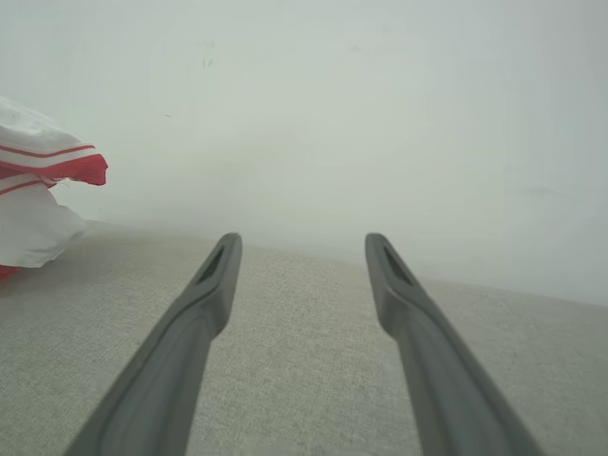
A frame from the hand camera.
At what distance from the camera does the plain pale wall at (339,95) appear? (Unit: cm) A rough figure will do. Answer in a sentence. The estimated depth of the plain pale wall at (339,95) from the camera is 49cm.
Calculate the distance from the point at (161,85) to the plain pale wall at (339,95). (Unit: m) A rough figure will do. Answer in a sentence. Taking depth into account, the point at (161,85) and the plain pale wall at (339,95) are 0.35m apart.
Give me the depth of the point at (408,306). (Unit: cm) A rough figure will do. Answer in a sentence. The camera is separated from the point at (408,306) by 8cm.
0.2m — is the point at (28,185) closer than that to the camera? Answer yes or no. No
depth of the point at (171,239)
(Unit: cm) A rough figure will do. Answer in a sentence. From where the picture was taken, the point at (171,239) is about 47cm away.
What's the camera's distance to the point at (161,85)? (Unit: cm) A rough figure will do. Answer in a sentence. Looking through the camera, the point at (161,85) is about 59cm away.
